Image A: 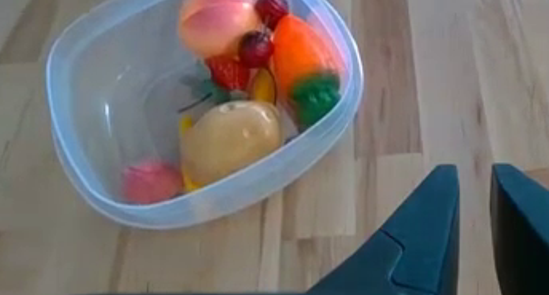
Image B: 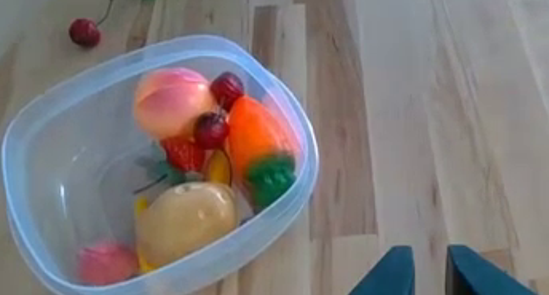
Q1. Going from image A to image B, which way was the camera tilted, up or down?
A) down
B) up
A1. B) up

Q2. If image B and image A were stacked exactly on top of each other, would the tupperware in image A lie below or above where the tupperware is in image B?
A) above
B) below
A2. A) above

